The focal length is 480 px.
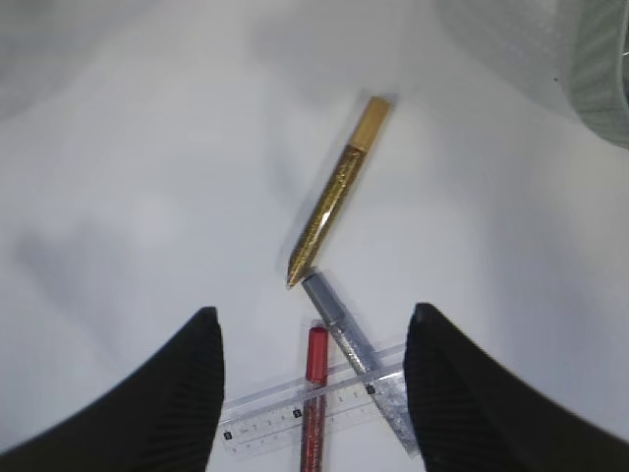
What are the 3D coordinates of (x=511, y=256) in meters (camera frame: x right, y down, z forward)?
(0.117, 0.023, 0.291)

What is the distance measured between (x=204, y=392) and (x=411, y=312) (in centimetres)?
22.3

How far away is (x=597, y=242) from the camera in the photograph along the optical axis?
0.929ft

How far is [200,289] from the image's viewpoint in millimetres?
326

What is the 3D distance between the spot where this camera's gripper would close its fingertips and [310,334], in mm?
194

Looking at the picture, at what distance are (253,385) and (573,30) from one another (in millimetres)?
292

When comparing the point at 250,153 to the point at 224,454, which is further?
the point at 224,454

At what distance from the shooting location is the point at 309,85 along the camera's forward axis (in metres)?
0.30

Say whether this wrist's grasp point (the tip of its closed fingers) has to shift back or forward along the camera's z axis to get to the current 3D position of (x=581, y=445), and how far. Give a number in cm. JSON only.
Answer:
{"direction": "back", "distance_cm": 5.7}

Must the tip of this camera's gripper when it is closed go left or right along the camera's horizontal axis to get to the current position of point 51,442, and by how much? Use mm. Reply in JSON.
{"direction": "left", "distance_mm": 35}

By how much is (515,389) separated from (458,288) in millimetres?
226

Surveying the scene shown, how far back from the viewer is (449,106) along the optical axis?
286 millimetres

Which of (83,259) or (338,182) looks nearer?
(338,182)

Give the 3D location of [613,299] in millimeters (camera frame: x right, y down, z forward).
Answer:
(174, 48, 285)

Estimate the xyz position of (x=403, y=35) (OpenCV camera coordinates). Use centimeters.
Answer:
(5.1, -10.7, 28.5)

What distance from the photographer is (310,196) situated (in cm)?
30.6

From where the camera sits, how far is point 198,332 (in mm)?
100

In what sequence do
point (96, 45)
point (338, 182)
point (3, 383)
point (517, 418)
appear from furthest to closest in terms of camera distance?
point (3, 383) > point (96, 45) > point (338, 182) > point (517, 418)

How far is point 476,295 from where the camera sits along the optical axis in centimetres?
29.8

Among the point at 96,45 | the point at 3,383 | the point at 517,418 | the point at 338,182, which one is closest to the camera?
the point at 517,418

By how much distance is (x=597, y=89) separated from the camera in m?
0.21

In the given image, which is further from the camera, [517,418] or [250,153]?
[250,153]

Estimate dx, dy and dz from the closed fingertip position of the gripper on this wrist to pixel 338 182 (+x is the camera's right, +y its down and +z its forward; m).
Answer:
(0.014, -0.047, 0.169)

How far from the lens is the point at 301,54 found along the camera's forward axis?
296 millimetres

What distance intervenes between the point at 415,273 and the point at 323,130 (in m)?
0.11

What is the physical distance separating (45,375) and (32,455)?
342mm

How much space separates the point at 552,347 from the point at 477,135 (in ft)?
0.45
